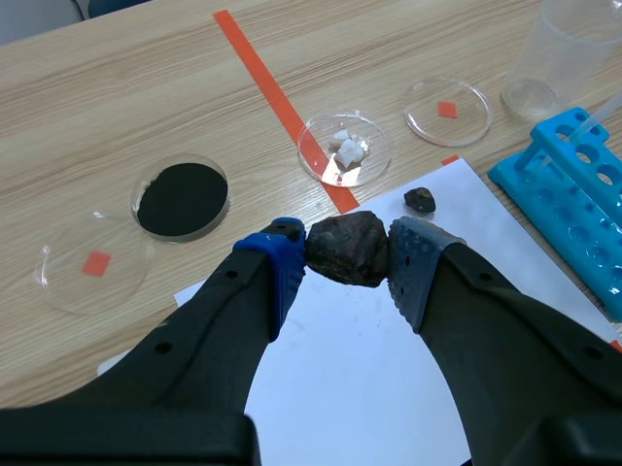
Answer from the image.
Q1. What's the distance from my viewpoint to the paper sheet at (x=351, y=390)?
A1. Approximately 0.279 m

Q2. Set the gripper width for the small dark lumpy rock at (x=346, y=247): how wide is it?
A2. Approximately 0.030 m

